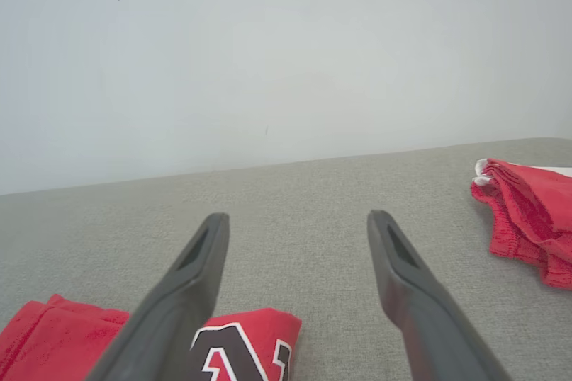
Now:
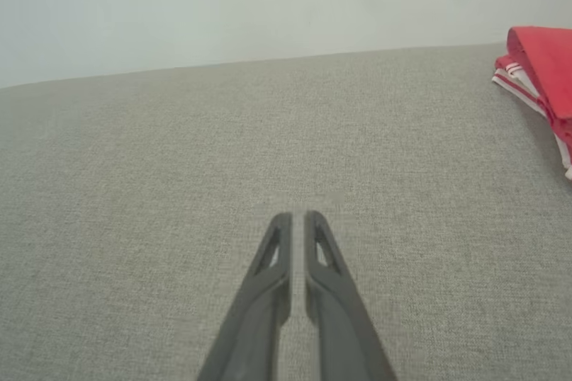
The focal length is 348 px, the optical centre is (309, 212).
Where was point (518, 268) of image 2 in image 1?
hidden
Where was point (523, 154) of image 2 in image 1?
[435, 268]
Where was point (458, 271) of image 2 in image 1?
out of view
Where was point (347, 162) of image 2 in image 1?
[289, 283]
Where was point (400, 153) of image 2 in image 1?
[334, 272]
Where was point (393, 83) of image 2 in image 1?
[331, 201]
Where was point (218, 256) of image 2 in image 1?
out of view
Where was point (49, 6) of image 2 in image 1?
[26, 124]
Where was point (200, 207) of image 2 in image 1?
hidden
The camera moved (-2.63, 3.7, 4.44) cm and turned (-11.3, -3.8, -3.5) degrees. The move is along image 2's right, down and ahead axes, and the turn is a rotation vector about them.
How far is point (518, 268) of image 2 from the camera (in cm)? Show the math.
Same point in image 1: hidden, so can't triangulate
Depth by eye: about 18.2 cm
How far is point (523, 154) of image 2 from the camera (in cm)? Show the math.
Same point in image 1: (435, 268)
Lens distortion: small
With the camera's turn undone = (435, 268) rotated by (11.3, 3.8, 3.5) degrees = (458, 208)
Disparity in x = 458 - 523 = -65 px
Pixels from centre = 458 - 309 = 149 px
Depth = (focal length * move right - pixels from centre * move ahead) / disparity = (348 * (-2.63) - 149 * 4.44) / (-65) = (-915.24 - 661.56) / (-65) = -1576.8 / (-65) = 24.3 cm
